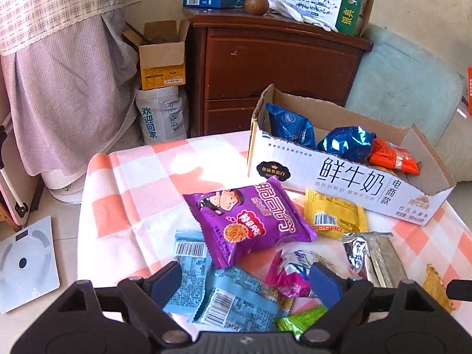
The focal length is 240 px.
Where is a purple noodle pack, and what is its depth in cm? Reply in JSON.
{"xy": [240, 221], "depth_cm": 22.6}
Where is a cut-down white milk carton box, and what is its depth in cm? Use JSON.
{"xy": [412, 199], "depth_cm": 26.4}
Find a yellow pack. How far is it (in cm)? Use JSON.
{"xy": [332, 218], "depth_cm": 26.3}
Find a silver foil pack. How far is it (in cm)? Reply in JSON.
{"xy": [372, 256], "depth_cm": 22.2}
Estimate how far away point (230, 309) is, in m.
0.181
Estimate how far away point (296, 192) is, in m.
0.309
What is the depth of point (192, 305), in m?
0.185
